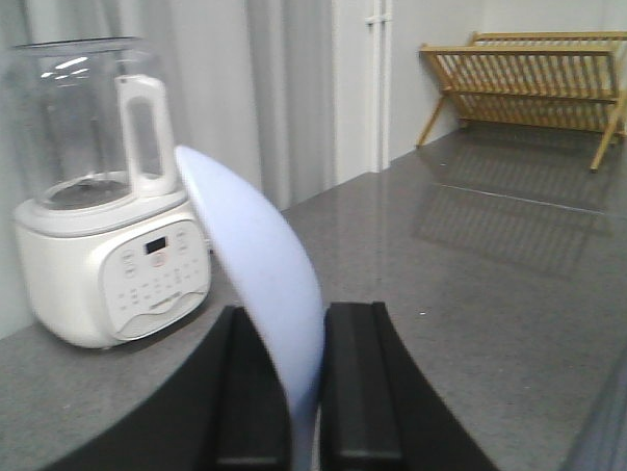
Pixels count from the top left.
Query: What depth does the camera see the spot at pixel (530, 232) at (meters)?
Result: Around 0.911 meters
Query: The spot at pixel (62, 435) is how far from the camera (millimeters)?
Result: Around 537 millimeters
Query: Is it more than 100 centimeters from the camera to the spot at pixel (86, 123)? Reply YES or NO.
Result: NO
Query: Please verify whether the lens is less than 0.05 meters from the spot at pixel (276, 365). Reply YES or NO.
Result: NO
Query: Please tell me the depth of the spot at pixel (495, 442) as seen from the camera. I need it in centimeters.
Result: Around 50.7 centimeters
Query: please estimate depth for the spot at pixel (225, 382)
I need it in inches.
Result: Around 3.6 inches
